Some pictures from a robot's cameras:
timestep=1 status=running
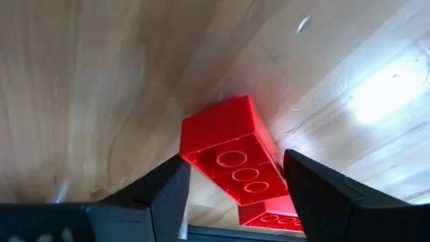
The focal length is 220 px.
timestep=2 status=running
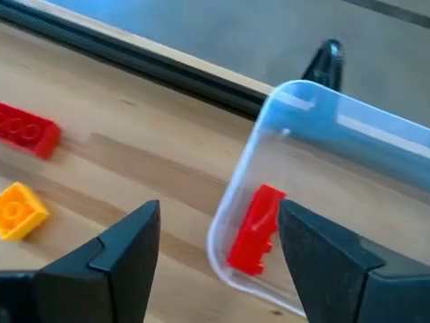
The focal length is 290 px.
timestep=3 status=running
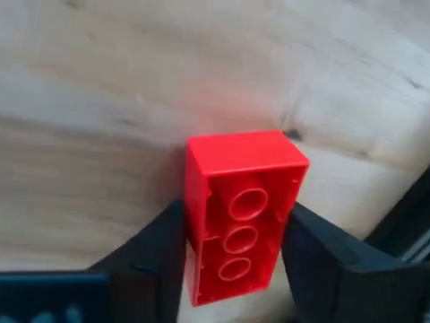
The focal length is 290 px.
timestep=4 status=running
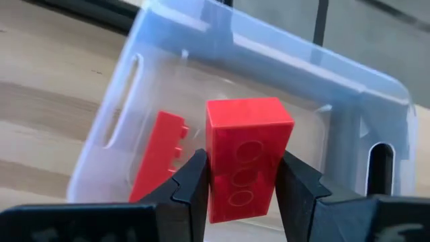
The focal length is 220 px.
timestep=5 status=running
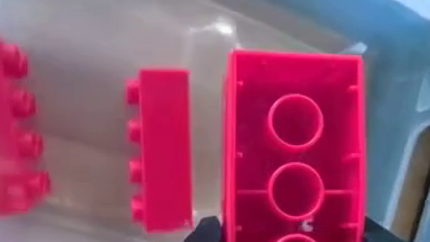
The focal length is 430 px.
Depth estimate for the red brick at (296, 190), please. approximately 4 in
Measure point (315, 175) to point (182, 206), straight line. approximately 4 in
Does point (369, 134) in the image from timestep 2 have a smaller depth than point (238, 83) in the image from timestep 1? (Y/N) N
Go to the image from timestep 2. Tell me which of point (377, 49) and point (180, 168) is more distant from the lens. point (377, 49)
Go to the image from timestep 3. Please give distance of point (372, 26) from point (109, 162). approximately 4 in
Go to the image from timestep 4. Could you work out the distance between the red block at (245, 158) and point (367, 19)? approximately 70 in
